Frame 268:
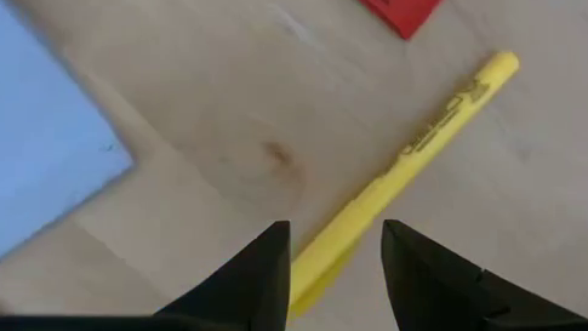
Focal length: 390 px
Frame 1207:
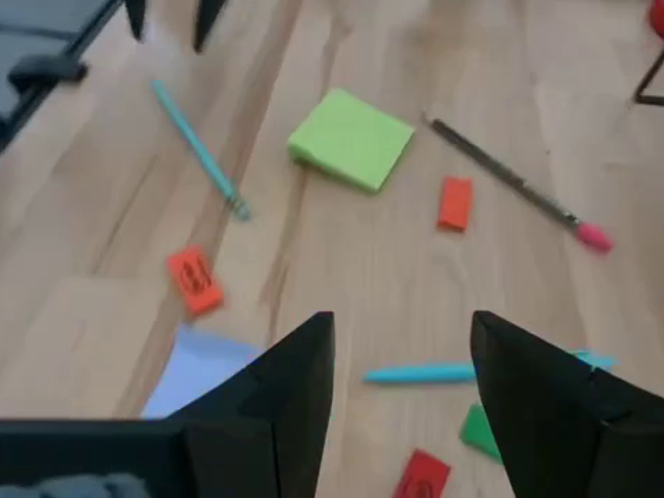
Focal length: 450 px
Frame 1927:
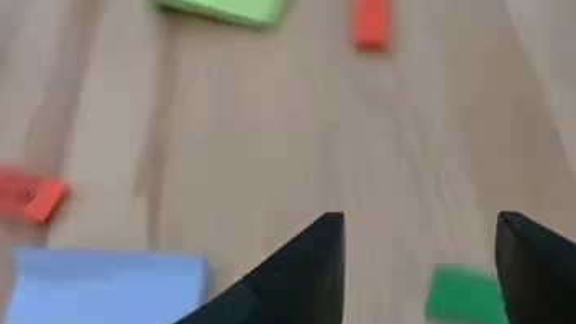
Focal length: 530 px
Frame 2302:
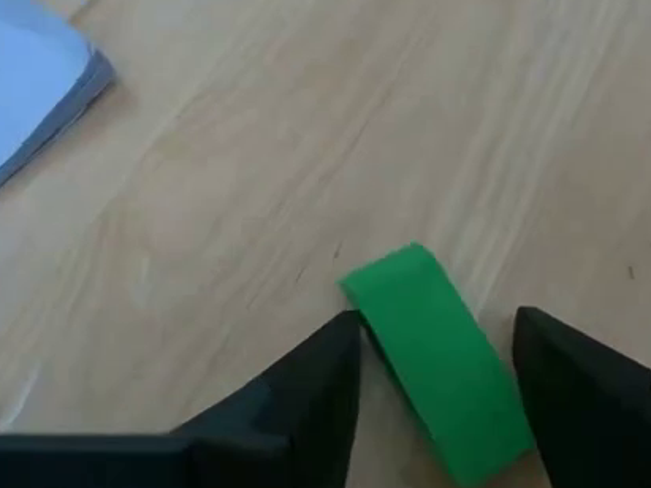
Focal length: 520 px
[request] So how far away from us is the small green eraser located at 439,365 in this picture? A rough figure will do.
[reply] 102 mm
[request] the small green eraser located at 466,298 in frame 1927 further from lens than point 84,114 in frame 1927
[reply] No
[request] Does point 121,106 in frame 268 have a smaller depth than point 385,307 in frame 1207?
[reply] Yes
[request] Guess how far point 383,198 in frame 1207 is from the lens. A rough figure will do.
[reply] 325 mm
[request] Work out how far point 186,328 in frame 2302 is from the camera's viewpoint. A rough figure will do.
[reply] 118 mm
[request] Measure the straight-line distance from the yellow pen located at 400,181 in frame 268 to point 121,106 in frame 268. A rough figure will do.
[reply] 107 mm
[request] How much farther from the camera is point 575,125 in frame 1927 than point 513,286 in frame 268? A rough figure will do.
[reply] 170 mm
